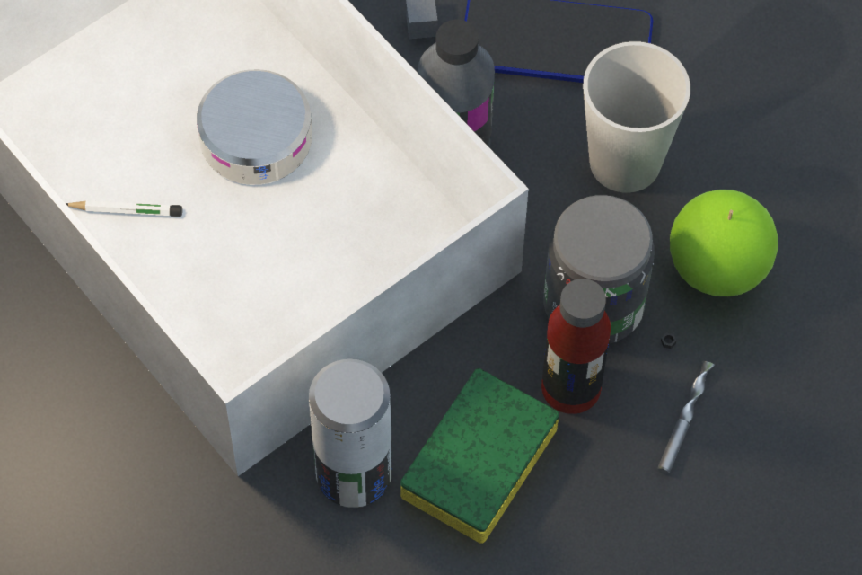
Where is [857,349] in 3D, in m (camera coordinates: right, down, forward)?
(0.308, 0.044, 1.700)

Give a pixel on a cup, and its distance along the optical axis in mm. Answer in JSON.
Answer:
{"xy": [635, 101], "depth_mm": 1749}

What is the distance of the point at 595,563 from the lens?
1621 millimetres

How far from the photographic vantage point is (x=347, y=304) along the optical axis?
1.711 meters

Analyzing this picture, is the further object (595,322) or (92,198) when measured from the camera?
(92,198)

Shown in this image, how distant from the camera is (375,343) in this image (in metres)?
1.641

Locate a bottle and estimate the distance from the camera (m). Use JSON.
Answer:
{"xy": [576, 348], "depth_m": 1.586}

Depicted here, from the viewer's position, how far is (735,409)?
5.500 ft

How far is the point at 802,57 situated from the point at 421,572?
51.6 centimetres

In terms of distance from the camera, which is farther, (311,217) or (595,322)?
(311,217)

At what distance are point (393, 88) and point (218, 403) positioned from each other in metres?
0.289

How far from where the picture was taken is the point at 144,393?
1679mm

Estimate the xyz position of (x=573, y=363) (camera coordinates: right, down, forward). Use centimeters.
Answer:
(9.7, 5.2, 160.3)

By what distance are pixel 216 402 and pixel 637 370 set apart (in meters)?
0.317

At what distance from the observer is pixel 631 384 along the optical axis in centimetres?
168.5

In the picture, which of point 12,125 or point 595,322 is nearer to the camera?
point 595,322

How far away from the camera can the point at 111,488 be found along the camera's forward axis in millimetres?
1645

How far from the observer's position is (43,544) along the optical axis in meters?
1.625

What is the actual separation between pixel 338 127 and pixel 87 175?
0.192 metres
